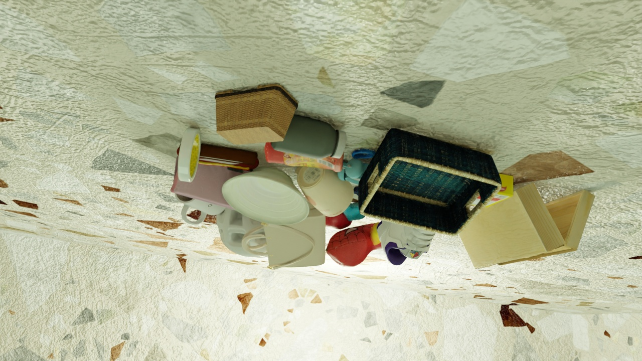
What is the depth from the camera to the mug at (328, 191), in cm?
91.0
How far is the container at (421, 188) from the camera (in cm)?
74.9
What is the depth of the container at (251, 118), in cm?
65.8
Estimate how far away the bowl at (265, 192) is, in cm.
91.9
